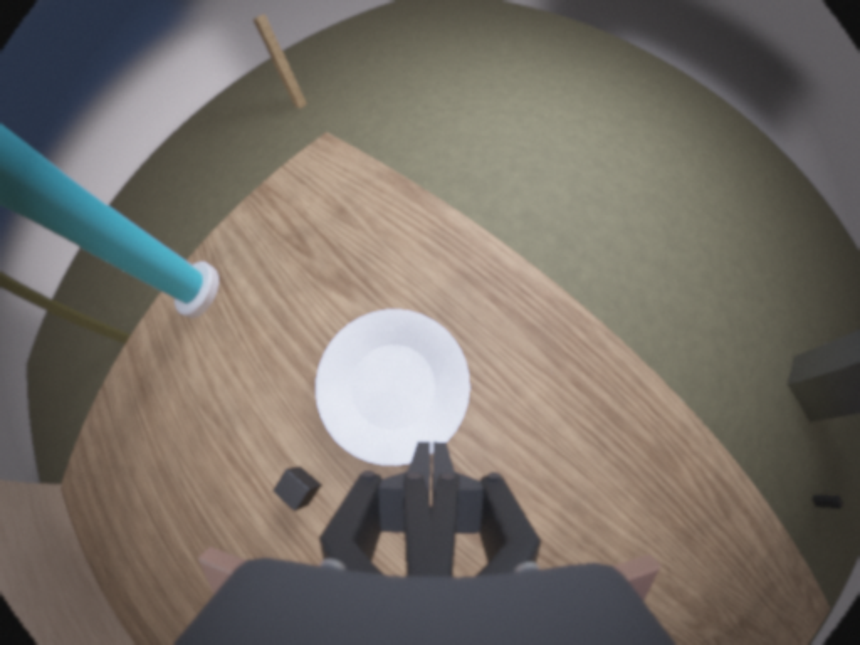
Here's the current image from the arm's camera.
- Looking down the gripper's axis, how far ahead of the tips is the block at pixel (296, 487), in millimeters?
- 142 millimeters
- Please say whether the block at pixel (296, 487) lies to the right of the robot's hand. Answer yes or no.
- No
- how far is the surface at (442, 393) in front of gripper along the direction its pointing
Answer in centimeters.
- 18.5 centimeters
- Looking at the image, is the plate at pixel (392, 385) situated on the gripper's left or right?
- Left
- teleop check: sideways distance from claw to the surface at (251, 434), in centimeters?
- Left: 22.6 centimeters
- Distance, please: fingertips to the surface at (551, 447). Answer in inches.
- 8.5 inches
